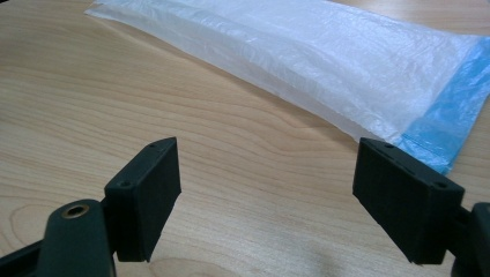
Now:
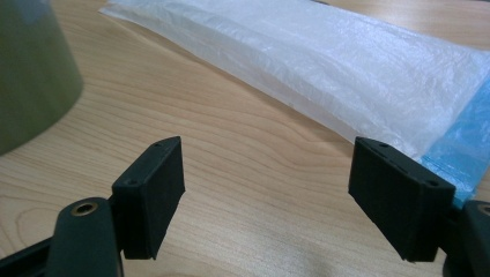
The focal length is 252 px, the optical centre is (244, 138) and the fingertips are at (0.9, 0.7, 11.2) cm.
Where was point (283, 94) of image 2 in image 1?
[269, 84]
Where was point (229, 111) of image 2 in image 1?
[217, 103]
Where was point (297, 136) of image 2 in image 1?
[283, 124]
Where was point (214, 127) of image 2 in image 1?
[202, 119]
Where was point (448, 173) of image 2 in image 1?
[426, 149]
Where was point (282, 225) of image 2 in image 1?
[272, 207]
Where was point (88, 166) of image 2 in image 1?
[80, 163]
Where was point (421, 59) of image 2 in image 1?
[402, 45]
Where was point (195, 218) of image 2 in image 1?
[186, 205]
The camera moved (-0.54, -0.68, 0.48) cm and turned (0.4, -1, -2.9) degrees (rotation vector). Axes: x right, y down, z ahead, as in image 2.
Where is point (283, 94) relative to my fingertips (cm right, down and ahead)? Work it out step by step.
Match in image 1: (269, 84)
Lens distortion: small
With the camera's turn undone = (269, 84) rotated by (-0.4, 1, 2.9) degrees = (276, 87)
Shift in x = 276 - 283 = -7 px, too small to triangulate
Depth ≈ 22.2 cm
Right of the camera = (x - centre x) · depth / focal length = (283 - 244) · 22.2 / 252 = 3.4 cm
Down from the camera = (y - centre y) · depth / focal length = (94 - 138) · 22.2 / 252 = -3.9 cm
Offset = (right, down, depth) - fingertips = (3.4, -3.9, 22.2) - (0.9, 0.7, 11.2) = (2.5, -4.6, 11.0) cm
Would closing now pinch that exact spot? no
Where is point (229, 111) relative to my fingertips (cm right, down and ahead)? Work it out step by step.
Match in image 1: (217, 103)
Lens distortion: small
With the camera's turn undone = (217, 103) rotated by (-0.4, 1, 2.9) degrees = (223, 104)
Shift in y = 104 - 111 = -7 px, too small to triangulate
Depth ≈ 21.2 cm
Right of the camera = (x - centre x) · depth / focal length = (229 - 244) · 21.2 / 252 = -1.3 cm
Down from the camera = (y - centre y) · depth / focal length = (111 - 138) · 21.2 / 252 = -2.3 cm
Offset = (right, down, depth) - fingertips = (-1.3, -2.3, 21.2) - (0.9, 0.7, 11.2) = (-2.2, -3.0, 10.0) cm
Would closing now pinch that exact spot? no
